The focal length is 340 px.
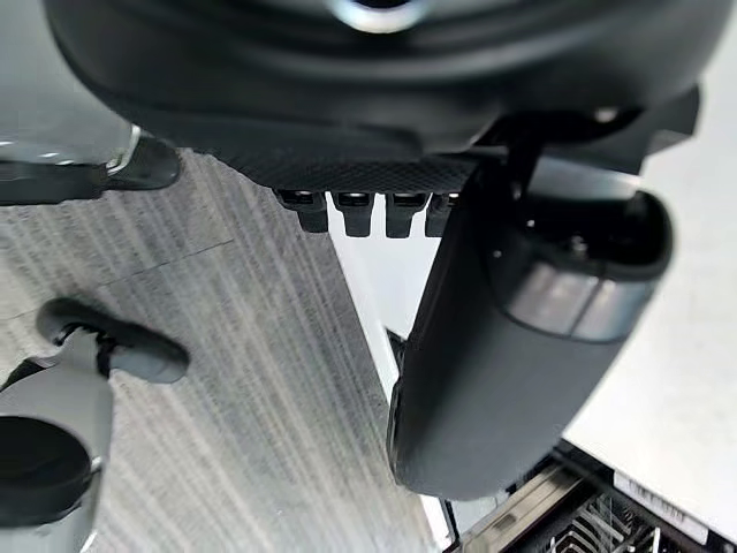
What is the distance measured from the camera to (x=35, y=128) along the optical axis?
172 mm

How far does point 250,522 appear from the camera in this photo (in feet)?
2.14

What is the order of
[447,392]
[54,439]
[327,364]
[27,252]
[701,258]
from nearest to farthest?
[447,392]
[701,258]
[54,439]
[27,252]
[327,364]

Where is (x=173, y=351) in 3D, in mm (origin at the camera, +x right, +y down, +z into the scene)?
(-329, 91, 529)

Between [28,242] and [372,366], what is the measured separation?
55.8 centimetres

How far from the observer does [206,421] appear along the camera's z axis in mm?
579

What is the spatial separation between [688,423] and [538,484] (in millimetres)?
150

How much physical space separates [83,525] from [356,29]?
332 millimetres

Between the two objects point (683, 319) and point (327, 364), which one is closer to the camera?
point (683, 319)

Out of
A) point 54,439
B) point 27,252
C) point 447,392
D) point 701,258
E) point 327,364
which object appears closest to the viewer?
point 447,392

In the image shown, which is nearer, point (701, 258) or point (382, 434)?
point (701, 258)

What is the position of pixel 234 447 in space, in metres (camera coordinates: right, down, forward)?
(-0.270, 0.275, 0.610)

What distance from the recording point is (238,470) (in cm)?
62.2

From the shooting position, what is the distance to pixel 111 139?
0.724 ft

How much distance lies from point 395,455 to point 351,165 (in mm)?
64

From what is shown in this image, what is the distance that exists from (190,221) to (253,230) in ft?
0.29

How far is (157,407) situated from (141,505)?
17.3 centimetres

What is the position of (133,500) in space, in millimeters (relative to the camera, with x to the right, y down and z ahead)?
(-411, 337, 550)

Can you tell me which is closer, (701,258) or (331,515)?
(701,258)

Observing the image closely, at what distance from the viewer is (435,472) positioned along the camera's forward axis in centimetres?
6.5

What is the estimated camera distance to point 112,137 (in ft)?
0.72

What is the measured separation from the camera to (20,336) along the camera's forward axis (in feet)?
1.48

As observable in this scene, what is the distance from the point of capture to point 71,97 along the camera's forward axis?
6.99 inches
